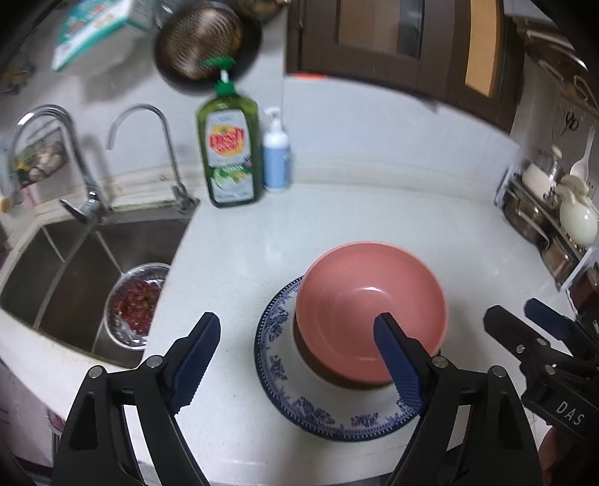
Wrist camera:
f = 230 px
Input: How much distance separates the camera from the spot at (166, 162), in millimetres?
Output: Maybe 450 millimetres.
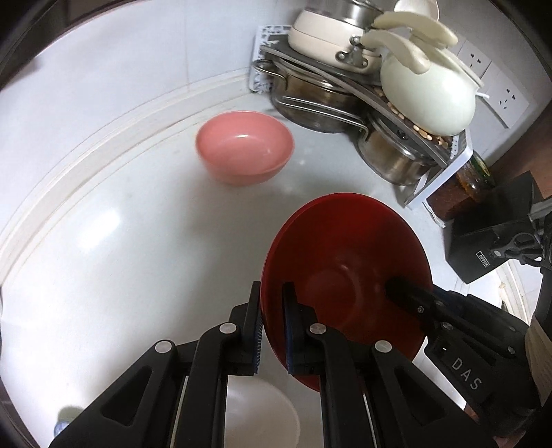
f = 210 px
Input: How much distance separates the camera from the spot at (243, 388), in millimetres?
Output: Maybe 180 millimetres.
